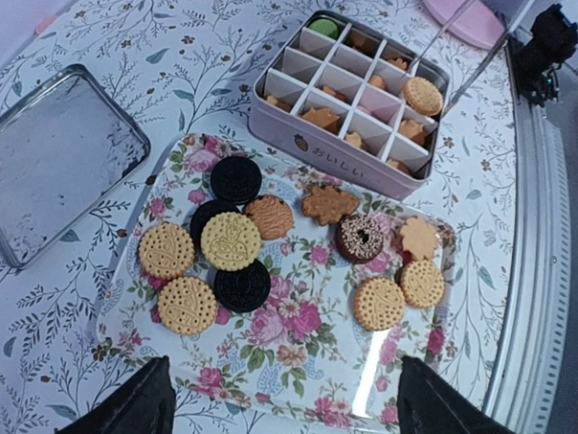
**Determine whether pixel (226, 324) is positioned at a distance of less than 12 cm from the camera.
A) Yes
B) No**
B

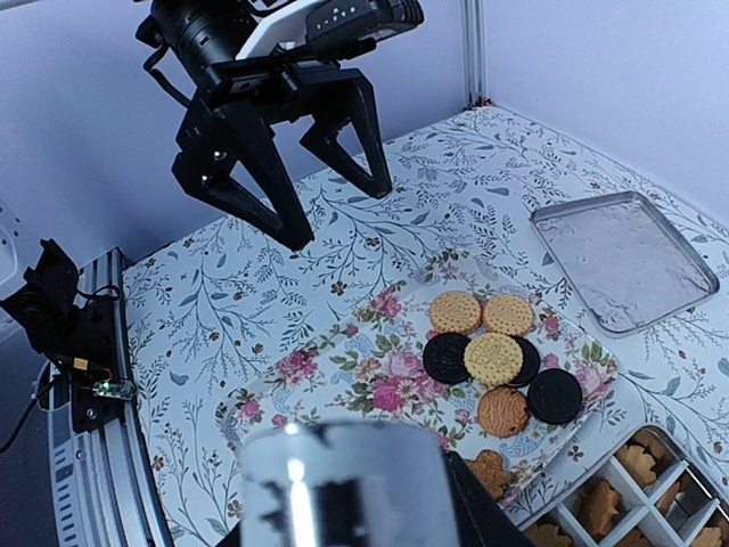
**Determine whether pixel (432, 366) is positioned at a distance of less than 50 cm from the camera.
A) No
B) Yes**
B

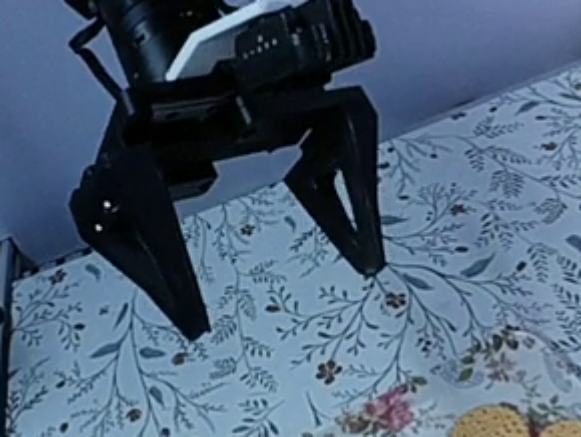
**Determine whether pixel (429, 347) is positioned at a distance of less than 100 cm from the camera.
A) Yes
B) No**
A

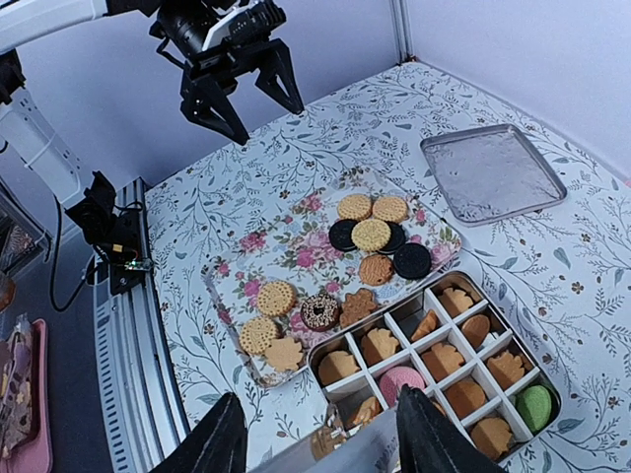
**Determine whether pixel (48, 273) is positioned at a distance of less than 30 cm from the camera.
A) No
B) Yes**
A

